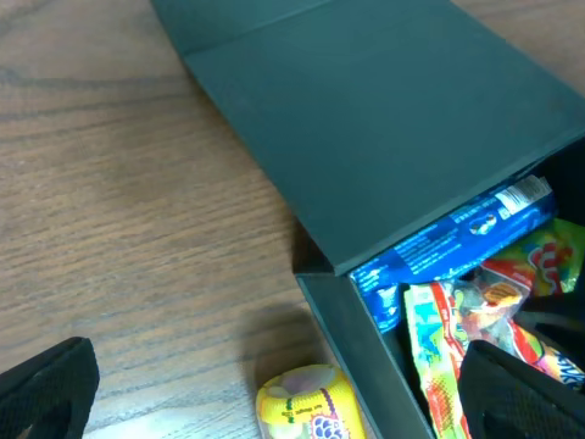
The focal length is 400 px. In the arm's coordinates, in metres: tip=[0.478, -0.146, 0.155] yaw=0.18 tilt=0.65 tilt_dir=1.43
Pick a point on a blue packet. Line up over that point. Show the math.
Blue packet: at (435, 256)
Where the gripper would land: (213, 312)
Error right in the picture ≈ 0.128 m
Error up in the picture ≈ 0.035 m
Picture right, in the arm's axes = (cos(yaw), sin(yaw)) = (cos(0.18), sin(0.18)) = (0.984, 0.179)
Picture up, in the arm's axes = (-sin(yaw), cos(yaw)) = (-0.179, 0.984)
Move = error right × picture right + error up × picture up = 0.128 × (0.984, 0.179) + 0.035 × (-0.179, 0.984) = (0.120, 0.057) m
Target = tip + move = (0.478, -0.146) + (0.120, 0.057) = (0.598, -0.089) m
Distance to move = √(0.120² + 0.057²) = 0.133 m
Lined up before the move (within 0.02 m)? 0.133 ≥ 0.02, so no
